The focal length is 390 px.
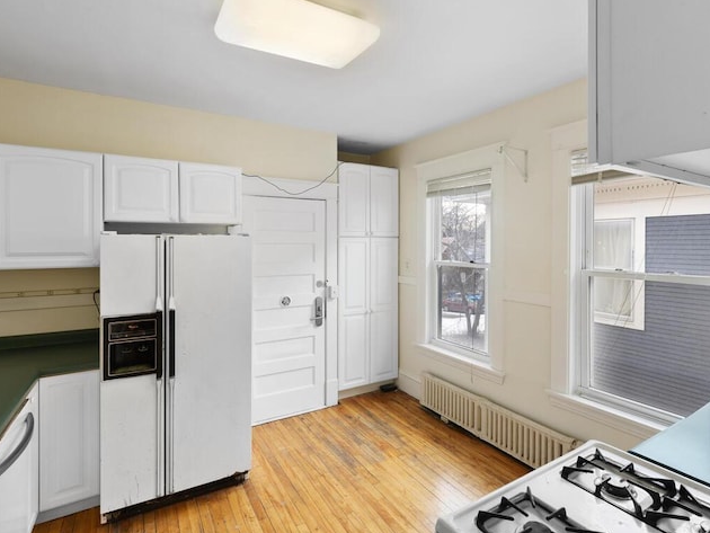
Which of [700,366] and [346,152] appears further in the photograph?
[346,152]

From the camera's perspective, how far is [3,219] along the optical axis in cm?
224

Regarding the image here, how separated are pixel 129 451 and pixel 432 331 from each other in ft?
8.52

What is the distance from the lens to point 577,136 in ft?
7.96

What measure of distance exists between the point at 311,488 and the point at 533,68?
113 inches

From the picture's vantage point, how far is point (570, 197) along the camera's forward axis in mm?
2511

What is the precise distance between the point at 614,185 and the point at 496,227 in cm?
84

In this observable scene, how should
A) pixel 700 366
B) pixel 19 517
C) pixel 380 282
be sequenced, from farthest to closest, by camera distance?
1. pixel 380 282
2. pixel 700 366
3. pixel 19 517

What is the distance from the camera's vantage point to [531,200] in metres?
2.77

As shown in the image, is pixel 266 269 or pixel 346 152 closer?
pixel 266 269

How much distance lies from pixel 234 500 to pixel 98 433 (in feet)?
2.90

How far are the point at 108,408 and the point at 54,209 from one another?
1.22m

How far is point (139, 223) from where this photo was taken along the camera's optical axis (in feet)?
9.26

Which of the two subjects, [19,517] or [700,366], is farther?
[700,366]

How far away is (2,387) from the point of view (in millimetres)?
1889

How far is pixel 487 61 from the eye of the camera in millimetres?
2213

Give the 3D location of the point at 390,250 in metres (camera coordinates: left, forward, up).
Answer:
(-0.37, 4.06, 0.16)

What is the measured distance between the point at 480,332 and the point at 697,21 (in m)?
3.09

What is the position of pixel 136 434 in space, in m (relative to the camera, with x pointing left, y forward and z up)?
(1.24, 2.23, -0.96)

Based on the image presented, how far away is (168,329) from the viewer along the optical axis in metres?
2.28

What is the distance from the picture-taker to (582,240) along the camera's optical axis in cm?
254

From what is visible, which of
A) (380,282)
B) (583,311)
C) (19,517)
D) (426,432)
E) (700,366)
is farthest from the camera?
(380,282)

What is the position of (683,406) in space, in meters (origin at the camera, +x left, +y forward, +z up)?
(-1.77, 2.13, -0.75)
